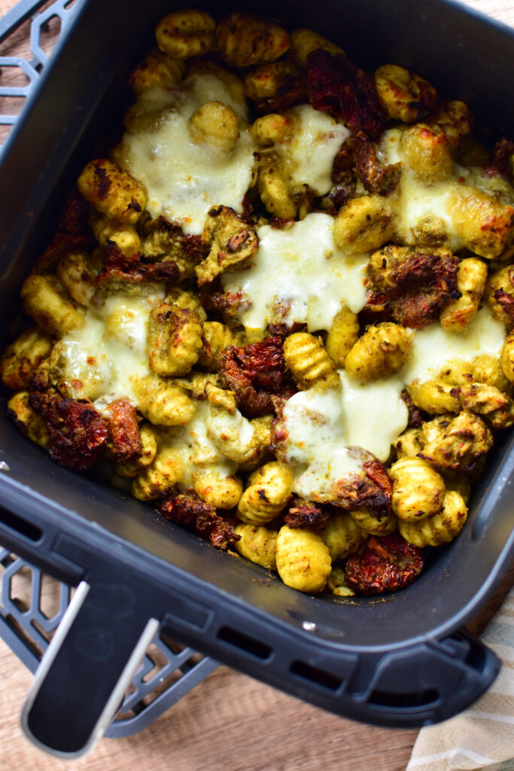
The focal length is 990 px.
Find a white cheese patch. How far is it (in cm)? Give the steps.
Position in the image: (186, 159)
Endpoints: (177, 89), (199, 232)
Size in pixels = √((199 − 177)² + (232 − 89)²) = 145 px
Actual size ≈ 6.8 cm
Depth = focal length × actual size / size in pixels = 990 × 6.8 / 145 = 46.4 cm
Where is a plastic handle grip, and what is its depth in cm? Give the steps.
Position in the image: (86, 669)
Endpoints: (46, 751), (125, 586)
Size in pixels = √((125 − 46)² + (751 − 586)²) = 183 px
Actual size ≈ 7.2 cm
Depth = focal length × actual size / size in pixels = 990 × 7.2 / 183 = 39.0 cm
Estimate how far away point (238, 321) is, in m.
0.47
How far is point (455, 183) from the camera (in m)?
0.45
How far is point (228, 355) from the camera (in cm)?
46.2
